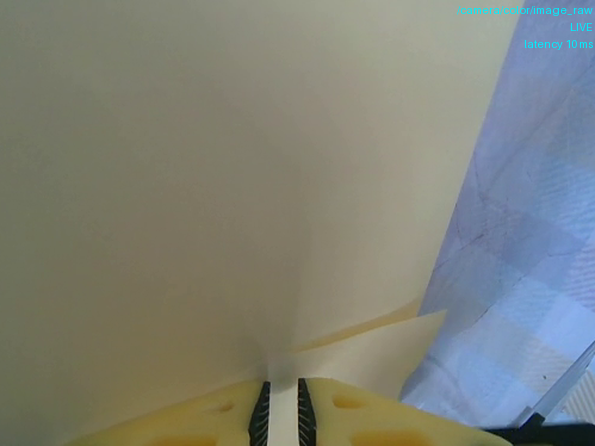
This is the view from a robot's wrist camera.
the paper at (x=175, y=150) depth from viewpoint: 2.1 inches
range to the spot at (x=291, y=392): 3.9 inches
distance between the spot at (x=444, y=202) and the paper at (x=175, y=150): 2.8 inches
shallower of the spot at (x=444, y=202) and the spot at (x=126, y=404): The spot at (x=126, y=404)
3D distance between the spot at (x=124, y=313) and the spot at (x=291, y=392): 2.1 inches
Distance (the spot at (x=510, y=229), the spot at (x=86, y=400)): 5.3 inches
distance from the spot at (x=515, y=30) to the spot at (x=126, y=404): 3.9 inches
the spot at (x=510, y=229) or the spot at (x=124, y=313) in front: The spot at (x=124, y=313)
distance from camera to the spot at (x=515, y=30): 3.7 inches
